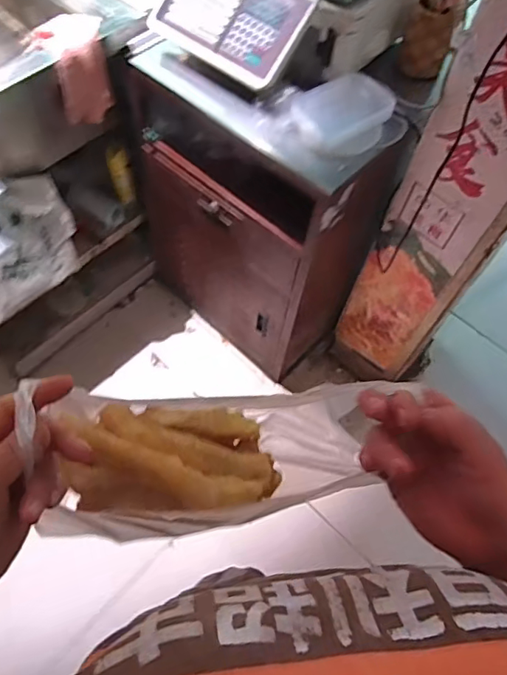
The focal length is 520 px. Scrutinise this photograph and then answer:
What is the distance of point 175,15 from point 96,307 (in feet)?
2.933

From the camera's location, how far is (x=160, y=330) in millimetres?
1616

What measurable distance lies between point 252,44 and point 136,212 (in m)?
0.669

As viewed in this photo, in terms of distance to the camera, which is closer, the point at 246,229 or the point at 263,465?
the point at 263,465

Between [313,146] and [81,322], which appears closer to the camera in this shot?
[313,146]

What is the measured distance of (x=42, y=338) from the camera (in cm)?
150.4

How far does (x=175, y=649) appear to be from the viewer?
0.249 m

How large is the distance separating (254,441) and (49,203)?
0.786m

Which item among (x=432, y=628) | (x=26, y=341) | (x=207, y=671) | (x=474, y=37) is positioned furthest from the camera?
(x=26, y=341)

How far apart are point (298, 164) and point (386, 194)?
33.0 cm

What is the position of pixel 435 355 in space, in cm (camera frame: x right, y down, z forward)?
(57.5, 4.1, 172.7)

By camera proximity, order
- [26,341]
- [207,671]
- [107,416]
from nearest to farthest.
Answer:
[207,671], [107,416], [26,341]

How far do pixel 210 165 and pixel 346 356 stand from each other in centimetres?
70.2

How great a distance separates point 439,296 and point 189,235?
62.7 cm

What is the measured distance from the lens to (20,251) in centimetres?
110.8

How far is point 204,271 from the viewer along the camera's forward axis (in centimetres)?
142.9

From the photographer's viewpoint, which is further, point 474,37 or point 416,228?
point 416,228

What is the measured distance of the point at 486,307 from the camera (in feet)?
6.914

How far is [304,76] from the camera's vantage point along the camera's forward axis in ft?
3.161

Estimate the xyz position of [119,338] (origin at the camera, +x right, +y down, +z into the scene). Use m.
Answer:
(-0.433, -0.010, 1.639)

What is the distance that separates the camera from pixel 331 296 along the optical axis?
1.323m

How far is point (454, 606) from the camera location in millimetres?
276

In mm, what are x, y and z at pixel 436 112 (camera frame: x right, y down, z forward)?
(302, -383, 865)
